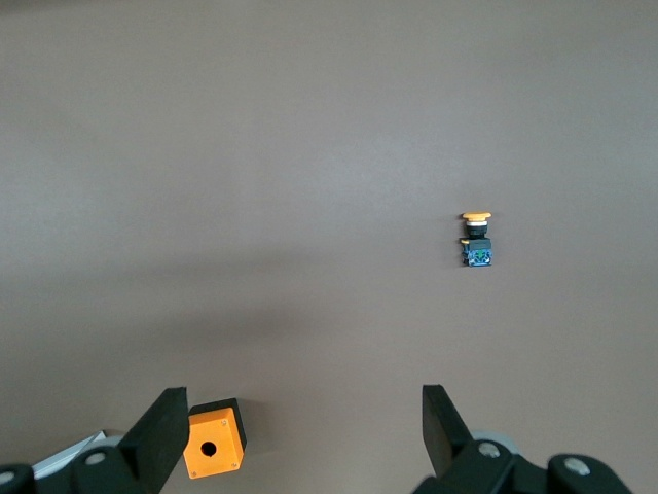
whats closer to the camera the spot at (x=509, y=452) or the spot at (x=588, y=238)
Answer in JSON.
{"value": "spot at (x=509, y=452)"}
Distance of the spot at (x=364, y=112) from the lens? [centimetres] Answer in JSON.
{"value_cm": 56.9}
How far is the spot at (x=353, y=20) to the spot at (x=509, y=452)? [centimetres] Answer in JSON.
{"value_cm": 58.8}
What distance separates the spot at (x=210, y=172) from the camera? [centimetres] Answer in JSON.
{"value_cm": 57.3}
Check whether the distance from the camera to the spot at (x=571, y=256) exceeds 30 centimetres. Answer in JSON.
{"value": true}
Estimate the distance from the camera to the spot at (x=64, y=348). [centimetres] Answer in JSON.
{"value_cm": 59.3}
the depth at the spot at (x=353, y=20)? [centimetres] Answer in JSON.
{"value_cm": 55.6}
